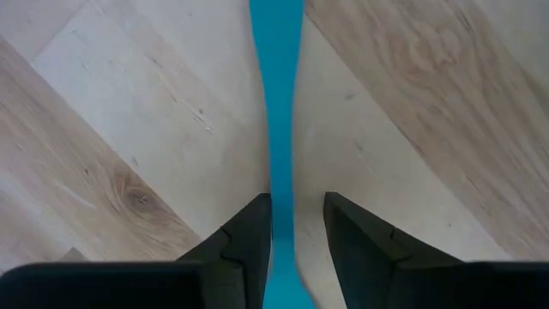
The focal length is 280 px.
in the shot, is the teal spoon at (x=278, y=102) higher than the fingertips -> Yes.
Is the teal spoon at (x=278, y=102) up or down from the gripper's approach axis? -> You'd move up.
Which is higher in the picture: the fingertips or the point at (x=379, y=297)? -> The fingertips are higher in the picture.
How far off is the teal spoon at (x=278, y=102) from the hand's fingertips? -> My estimate: 0.041 metres.
